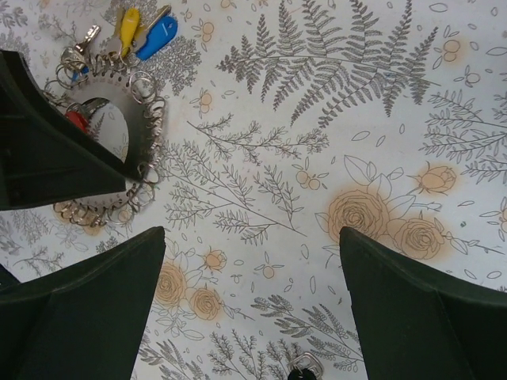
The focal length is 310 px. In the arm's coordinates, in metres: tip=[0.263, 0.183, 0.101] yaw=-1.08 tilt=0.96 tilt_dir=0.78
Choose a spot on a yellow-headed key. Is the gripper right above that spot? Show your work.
Yellow-headed key: pixel (131, 19)
Where the gripper would land: (298, 223)
Offset right in the picture ≈ -0.144 m
Offset up in the picture ≈ 0.176 m
Picture right, in the arm's axes = (cos(yaw), sin(yaw)) = (cos(-1.08), sin(-1.08)) = (0.471, -0.882)
Picture up, in the arm's axes = (-sin(yaw), cos(yaw)) = (0.882, 0.471)
Move = offset right × picture right + offset up × picture up = -0.144 × (0.471, -0.882) + 0.176 × (0.882, 0.471) = (0.087, 0.210) m
New position = tip + move = (0.263, 0.183) + (0.087, 0.210) = (0.350, 0.393) m
Length of the move = √(0.087² + 0.210²) = 0.227 m
Lined up (within 0.02 m)? 0.227 ≥ 0.02, so no
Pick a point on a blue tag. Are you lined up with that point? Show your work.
Blue tag: pixel (161, 35)
Where the gripper would land: (298, 223)
Offset right in the picture ≈ -0.120 m
Offset up in the picture ≈ 0.163 m
Picture right, in the arm's axes = (cos(yaw), sin(yaw)) = (cos(-1.08), sin(-1.08)) = (0.471, -0.882)
Picture up, in the arm's axes = (-sin(yaw), cos(yaw)) = (0.882, 0.471)
Move = offset right × picture right + offset up × picture up = -0.120 × (0.471, -0.882) + 0.163 × (0.882, 0.471) = (0.087, 0.183) m
New position = tip + move = (0.263, 0.183) + (0.087, 0.183) = (0.350, 0.366) m
Length of the move = √(0.087² + 0.183²) = 0.203 m
Lined up (within 0.02 m)? 0.203 ≥ 0.02, so no
